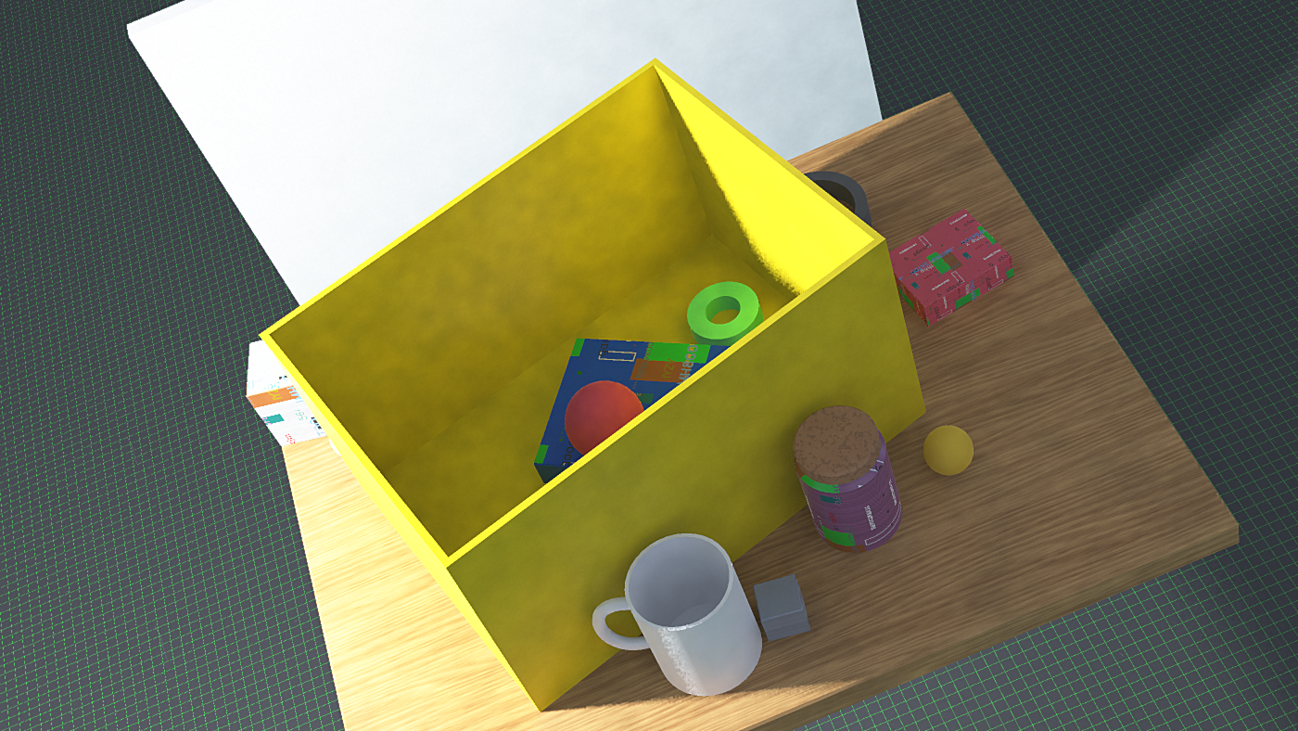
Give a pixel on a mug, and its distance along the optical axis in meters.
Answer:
(682, 597), 1.434 meters

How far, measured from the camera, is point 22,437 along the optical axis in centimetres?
307.2

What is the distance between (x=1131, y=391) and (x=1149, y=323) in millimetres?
1206

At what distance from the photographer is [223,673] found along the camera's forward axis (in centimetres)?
266.9

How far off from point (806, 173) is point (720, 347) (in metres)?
0.23

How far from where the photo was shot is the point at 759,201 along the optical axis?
1.51 meters

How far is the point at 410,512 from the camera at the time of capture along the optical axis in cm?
130.0

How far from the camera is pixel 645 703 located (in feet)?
4.63

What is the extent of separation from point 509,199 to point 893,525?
1.356 feet

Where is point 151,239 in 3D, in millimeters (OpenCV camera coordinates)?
(-899, -227, 3295)

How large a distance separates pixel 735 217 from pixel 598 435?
25.1 centimetres

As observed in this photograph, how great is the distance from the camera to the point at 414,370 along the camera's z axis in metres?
1.56

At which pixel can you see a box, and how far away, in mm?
(948, 266), 1561 mm

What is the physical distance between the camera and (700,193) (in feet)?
5.38

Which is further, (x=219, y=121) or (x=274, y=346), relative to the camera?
(x=219, y=121)

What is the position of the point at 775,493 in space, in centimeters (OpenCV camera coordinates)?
(10.0, 10.1, 144.7)

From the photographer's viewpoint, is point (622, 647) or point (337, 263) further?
point (337, 263)

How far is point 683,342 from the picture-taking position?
5.306ft

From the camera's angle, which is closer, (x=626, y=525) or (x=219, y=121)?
(x=626, y=525)
